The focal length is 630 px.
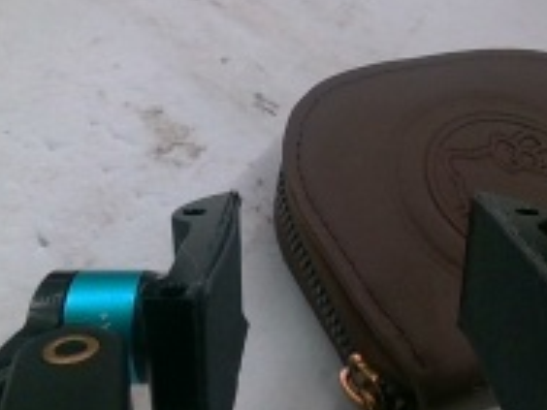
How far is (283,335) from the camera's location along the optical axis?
0.460ft

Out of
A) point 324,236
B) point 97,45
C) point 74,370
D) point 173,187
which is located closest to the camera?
point 74,370

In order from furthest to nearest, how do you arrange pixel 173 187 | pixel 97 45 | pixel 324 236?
1. pixel 97 45
2. pixel 173 187
3. pixel 324 236

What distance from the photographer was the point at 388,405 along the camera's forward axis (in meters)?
0.120

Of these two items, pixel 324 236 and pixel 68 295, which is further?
pixel 324 236

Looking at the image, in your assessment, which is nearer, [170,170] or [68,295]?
[68,295]

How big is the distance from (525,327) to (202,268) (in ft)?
0.143

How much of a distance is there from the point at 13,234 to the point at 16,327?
2.4 centimetres

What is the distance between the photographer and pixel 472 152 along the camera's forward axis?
0.147m

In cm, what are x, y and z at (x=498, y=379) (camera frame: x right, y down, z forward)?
(3.3, 2.6, 9.1)

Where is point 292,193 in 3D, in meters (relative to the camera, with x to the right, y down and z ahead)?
(0.004, -0.002, 0.137)

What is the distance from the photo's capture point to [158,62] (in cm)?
18.8

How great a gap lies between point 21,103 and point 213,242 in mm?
104

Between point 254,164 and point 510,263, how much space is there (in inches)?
3.69

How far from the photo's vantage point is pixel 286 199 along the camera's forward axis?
142 millimetres

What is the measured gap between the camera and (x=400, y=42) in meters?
0.216

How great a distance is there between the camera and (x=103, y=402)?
0.061 meters

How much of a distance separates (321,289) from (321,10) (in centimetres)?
11.9

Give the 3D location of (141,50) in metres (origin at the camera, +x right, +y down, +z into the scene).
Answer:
(-0.039, -0.045, 0.189)

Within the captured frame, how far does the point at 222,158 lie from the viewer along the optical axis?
0.556ft

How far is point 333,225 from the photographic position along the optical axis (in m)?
0.132

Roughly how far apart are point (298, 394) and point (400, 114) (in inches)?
2.72

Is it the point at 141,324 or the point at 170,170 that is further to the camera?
the point at 170,170
